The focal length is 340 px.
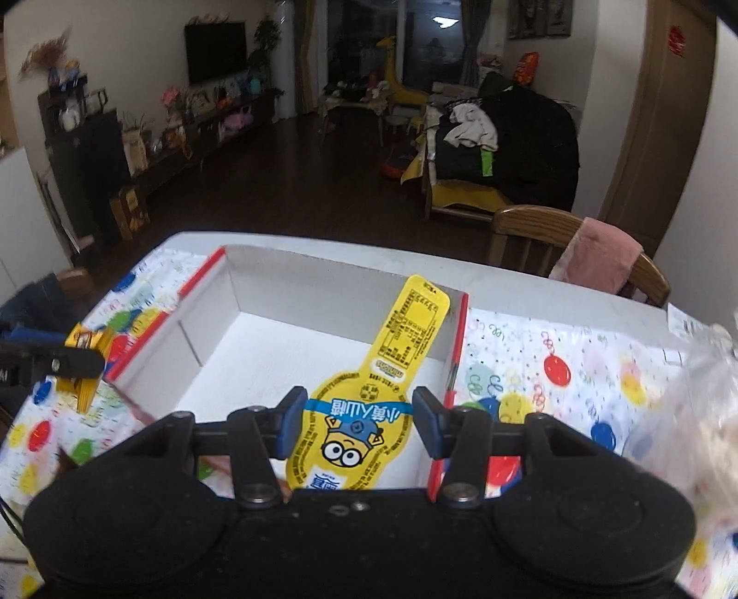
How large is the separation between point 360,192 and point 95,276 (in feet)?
6.143

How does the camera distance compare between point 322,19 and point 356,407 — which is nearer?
point 356,407

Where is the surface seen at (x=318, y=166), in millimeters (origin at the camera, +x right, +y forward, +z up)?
(-365, 2681, 1236)

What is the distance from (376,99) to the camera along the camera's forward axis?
2868 mm

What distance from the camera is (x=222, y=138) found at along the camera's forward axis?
9.598 feet

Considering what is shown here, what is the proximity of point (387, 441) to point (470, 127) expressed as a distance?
1779 mm

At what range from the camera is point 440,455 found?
0.325ft

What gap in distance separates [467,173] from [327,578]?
6.117ft

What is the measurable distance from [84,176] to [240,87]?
2579mm

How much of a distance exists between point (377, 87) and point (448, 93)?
113.2 cm

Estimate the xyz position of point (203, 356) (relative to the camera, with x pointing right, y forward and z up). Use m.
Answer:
(-0.187, 0.375, -0.051)

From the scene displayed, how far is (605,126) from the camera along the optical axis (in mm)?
1332

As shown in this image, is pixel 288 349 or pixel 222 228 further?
pixel 222 228

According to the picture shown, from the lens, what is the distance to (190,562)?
0.116ft

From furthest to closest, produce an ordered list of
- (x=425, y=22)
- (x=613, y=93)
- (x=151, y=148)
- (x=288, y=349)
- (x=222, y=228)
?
(x=425, y=22), (x=151, y=148), (x=222, y=228), (x=613, y=93), (x=288, y=349)

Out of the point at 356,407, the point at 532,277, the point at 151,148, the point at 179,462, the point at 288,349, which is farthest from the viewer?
the point at 151,148

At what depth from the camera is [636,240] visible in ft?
5.742

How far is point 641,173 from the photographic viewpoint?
1435mm

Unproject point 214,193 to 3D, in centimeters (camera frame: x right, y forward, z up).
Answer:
(-112.6, 235.3, 92.3)

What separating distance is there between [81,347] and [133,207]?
2.327 meters

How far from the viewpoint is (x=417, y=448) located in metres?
0.314

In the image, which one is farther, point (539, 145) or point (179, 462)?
point (539, 145)

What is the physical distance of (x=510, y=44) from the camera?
2665 millimetres
